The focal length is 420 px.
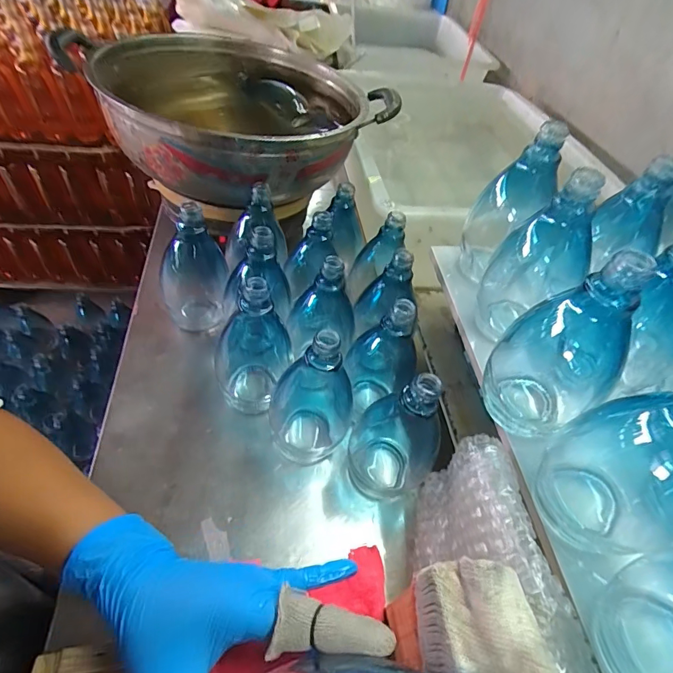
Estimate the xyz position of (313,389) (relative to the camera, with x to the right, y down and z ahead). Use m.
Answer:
(-0.023, 0.053, 0.421)

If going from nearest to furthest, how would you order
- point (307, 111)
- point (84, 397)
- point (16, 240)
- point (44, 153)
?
point (307, 111) < point (84, 397) < point (44, 153) < point (16, 240)

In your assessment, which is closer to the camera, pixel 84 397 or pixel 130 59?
pixel 130 59

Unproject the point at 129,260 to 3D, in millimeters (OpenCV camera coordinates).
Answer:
(-611, -224, 1231)

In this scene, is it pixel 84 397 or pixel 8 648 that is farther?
pixel 84 397

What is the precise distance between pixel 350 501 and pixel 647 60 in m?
0.814

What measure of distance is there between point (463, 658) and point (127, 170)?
113.8cm

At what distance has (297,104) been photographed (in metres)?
0.619

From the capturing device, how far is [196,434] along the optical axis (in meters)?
0.401

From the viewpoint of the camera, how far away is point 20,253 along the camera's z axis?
4.050ft

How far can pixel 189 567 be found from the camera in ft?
0.839

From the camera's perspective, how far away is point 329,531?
0.358 meters

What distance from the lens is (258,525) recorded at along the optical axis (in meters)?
0.354

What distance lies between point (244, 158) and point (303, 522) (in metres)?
0.377

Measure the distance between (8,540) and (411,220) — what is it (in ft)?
1.556

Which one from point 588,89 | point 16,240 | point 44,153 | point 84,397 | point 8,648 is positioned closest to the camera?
point 8,648

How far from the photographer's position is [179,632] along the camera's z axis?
8.59 inches

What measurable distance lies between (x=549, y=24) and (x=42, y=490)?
1.334 meters

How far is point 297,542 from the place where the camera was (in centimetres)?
34.8

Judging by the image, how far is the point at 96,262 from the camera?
1.229 metres

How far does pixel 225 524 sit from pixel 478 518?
208 mm

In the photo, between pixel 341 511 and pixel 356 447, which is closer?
pixel 341 511

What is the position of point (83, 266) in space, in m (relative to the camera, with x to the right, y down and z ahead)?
(-0.762, -0.212, 1.251)
